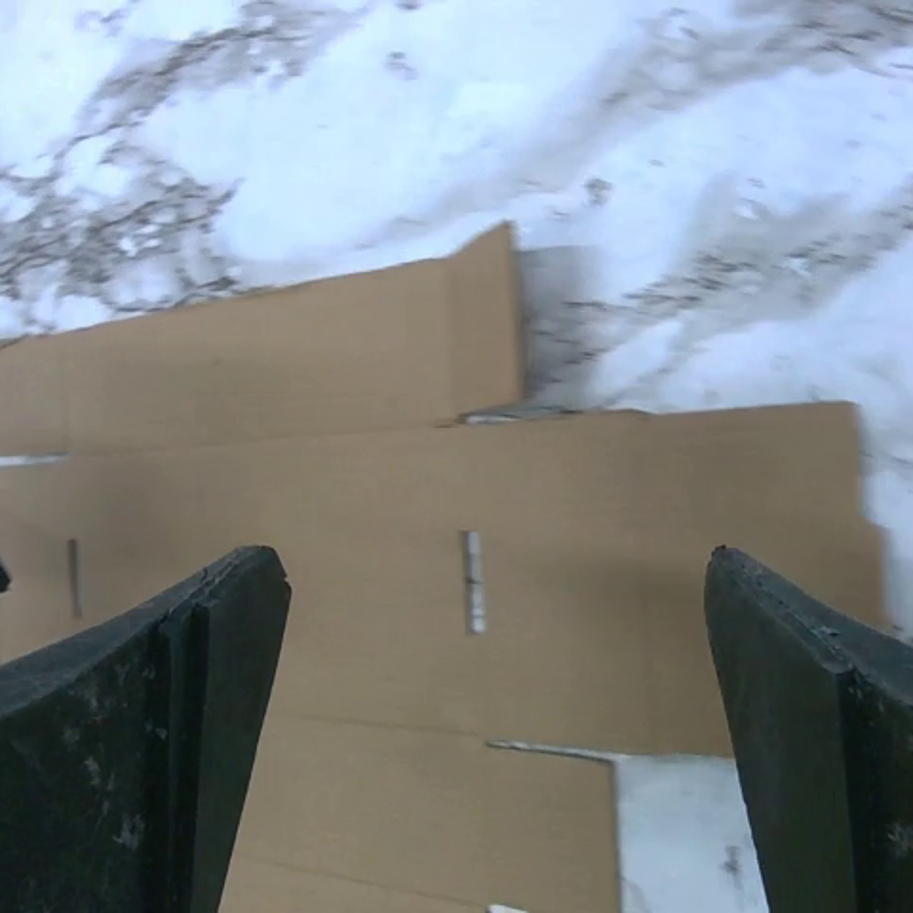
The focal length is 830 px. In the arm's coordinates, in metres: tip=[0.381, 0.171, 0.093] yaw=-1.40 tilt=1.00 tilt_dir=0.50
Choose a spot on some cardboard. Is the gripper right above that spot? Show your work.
Cardboard: pixel (406, 818)
Spot straight below the gripper: (634, 544)
Error right in the picture ~ -0.074 m
Error up in the picture ~ -0.085 m
Picture right, in the arm's axes = (cos(yaw), sin(yaw)) = (cos(-1.40), sin(-1.40)) = (0.170, -0.985)
Picture up, in the arm's axes = (-sin(yaw), cos(yaw)) = (0.985, 0.170)
Move = error right * picture right + error up * picture up = -0.074 * (0.170, -0.985) + (-0.085) * (0.985, 0.170) = (-0.096, 0.058) m
New position = tip + move = (0.381, 0.171) + (-0.096, 0.058) = (0.285, 0.229) m
Length of the move = sqrt((-0.096)**2 + 0.058**2) = 0.112 m
Lined up (within 0.02 m)? 0.112 >= 0.02, so no
